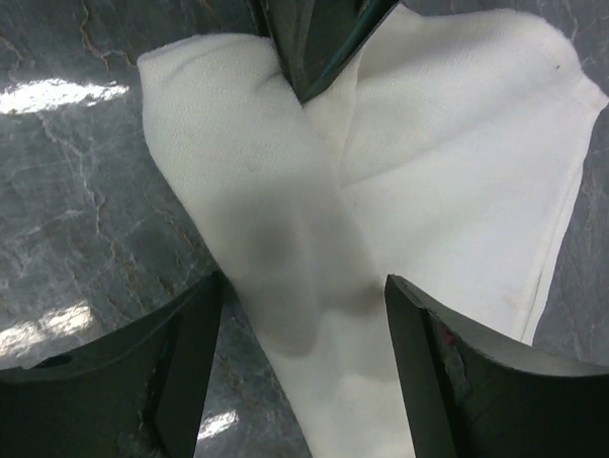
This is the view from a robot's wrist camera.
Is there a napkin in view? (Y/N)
Y
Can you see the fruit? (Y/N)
N
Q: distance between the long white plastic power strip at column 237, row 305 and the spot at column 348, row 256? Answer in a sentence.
This image doesn't seem to have a long white plastic power strip in it.
